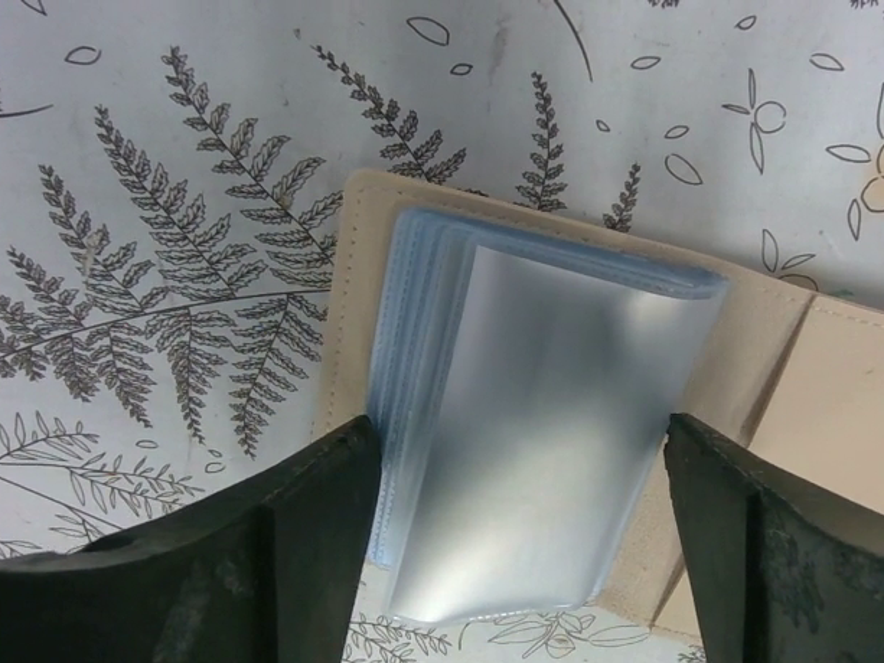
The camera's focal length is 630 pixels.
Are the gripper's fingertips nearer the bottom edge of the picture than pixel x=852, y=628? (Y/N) N.
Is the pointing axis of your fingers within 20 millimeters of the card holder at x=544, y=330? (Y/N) N.
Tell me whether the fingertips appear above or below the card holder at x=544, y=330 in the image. Below.
